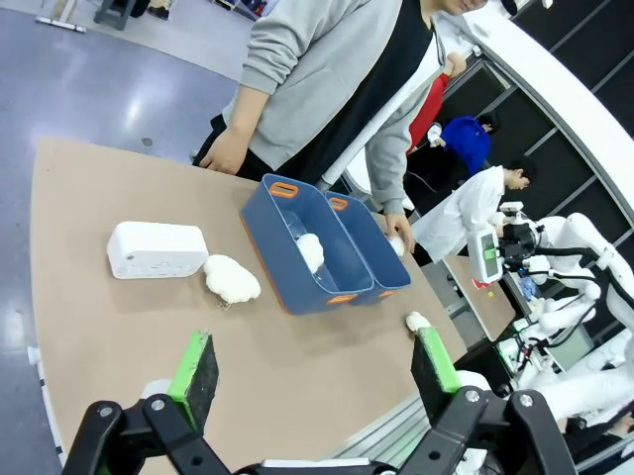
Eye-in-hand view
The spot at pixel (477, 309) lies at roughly 1.98 meters from the camera.
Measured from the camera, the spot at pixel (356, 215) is 0.99 meters away.
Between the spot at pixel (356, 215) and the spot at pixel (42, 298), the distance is 0.80 meters.
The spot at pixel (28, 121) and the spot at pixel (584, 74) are 5.68 meters apart.
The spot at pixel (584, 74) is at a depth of 3.42 meters.
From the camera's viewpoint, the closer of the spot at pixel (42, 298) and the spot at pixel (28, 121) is the spot at pixel (42, 298).
